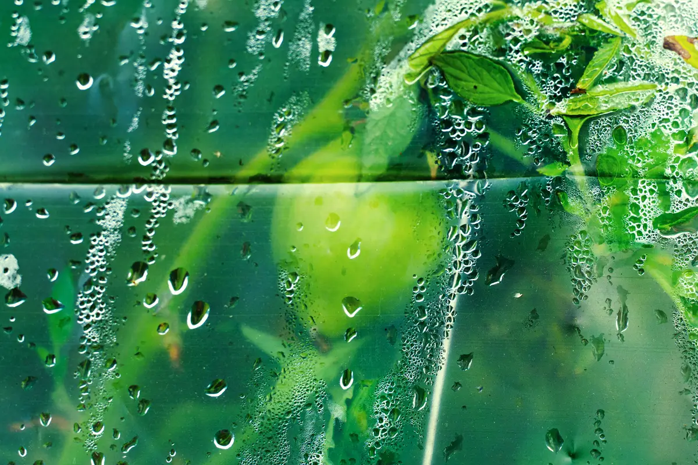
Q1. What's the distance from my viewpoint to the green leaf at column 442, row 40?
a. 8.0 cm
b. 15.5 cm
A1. b.

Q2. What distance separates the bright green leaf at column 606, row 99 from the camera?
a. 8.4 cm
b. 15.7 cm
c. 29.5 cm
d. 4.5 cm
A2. b.

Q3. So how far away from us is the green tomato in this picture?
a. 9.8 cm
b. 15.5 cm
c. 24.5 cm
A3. b.

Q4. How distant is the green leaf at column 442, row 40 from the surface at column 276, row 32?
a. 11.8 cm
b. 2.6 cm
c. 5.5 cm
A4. c.

